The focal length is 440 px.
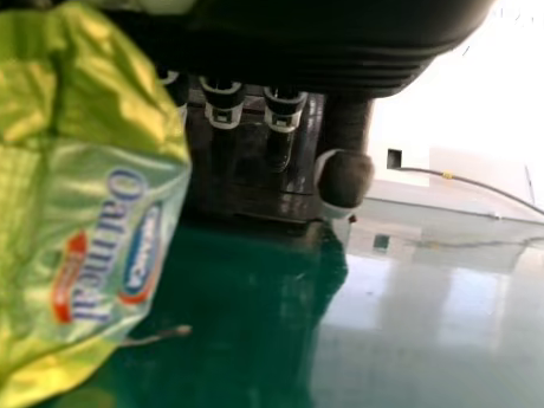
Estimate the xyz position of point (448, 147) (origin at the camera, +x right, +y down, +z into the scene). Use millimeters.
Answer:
(323, -102, 766)

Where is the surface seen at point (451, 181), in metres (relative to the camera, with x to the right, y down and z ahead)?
(0.315, -0.038, 0.740)

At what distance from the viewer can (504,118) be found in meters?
0.739

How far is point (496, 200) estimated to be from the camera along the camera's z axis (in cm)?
71.6

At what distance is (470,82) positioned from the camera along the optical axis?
2.385ft

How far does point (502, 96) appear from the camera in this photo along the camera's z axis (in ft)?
2.384

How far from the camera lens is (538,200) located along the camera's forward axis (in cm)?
68.9

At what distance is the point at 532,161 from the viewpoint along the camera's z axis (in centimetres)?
74.0

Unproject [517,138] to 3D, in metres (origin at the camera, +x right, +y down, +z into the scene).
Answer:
(0.457, -0.119, 0.745)

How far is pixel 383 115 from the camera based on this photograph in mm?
767

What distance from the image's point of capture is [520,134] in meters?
0.741

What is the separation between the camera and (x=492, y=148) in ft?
2.495

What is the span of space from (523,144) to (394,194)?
0.275 meters
